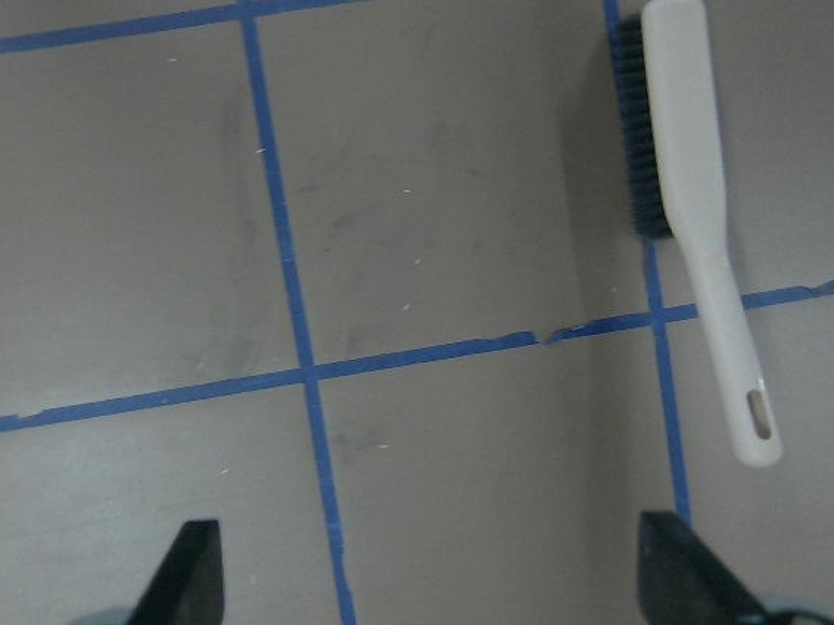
### What lateral correction lines the TCP up with the white brush handle at <684, 112>?
[A] right: 172 mm
[B] left: 172 mm
[A] right: 172 mm

### Up or down, going by the wrist camera, to point the end effector at the white brush handle at <684, 112>?
[A] up
[B] down
[A] up

### Where along the depth axis is the white brush handle at <684, 112>, counting from the camera?
[A] 212 mm
[B] 794 mm
[C] 410 mm
[D] 110 mm
[C] 410 mm

